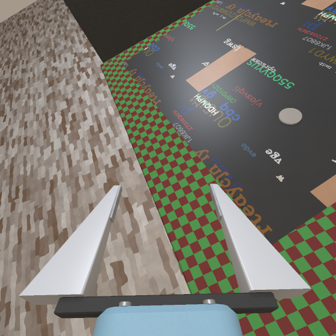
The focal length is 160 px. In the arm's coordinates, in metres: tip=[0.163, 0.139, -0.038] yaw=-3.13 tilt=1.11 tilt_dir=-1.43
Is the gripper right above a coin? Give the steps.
Coin: at (290, 115)
Spot straight below the gripper: (179, 201)
Error right in the picture ≈ 0.137 m
Error up in the picture ≈ 0.088 m
Picture right, in the arm's axes = (cos(yaw), sin(yaw)) = (cos(-3.13), sin(-3.13)) = (-1.000, -0.012)
Picture up, in the arm's axes = (-sin(yaw), cos(yaw)) = (0.012, -1.000)
Move = error right × picture right + error up × picture up = 0.137 × (-1.000, -0.012) + 0.088 × (0.012, -1.000) = (-0.136, -0.090) m
Target = tip + move = (0.163, 0.139) + (-0.136, -0.090) = (0.027, 0.049) m
Length of the move = √((-0.136)² + (-0.090)²) = 0.163 m
Lined up (within 0.02 m)? 0.163 ≥ 0.02, so no
